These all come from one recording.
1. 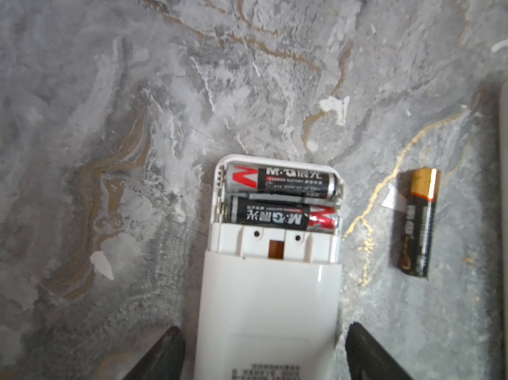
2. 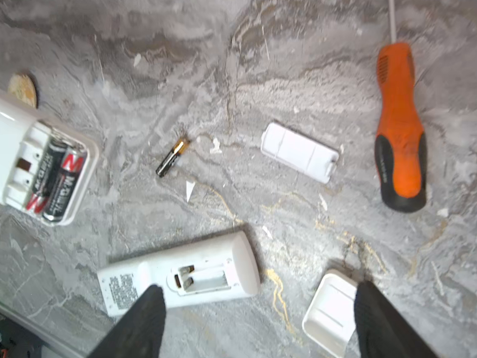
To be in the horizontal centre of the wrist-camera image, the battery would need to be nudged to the right.
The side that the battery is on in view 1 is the right.
